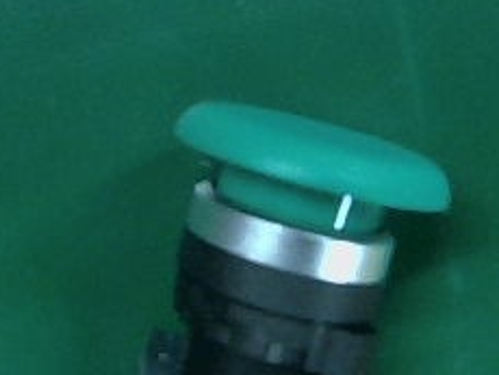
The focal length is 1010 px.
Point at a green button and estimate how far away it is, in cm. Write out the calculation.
Location: (309, 174)
Edge pixels: (181, 140), (443, 209)
Size in the image = sqrt((443 - 181)^2 + (209 - 140)^2) = 271 px
True size: about 3.6 cm
Distance from the camera = focal length * true size / size in the image = 1010 * 3.6 / 271 = 13.4 cm
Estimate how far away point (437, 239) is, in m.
0.157
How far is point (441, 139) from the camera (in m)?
0.156
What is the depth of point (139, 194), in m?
0.158
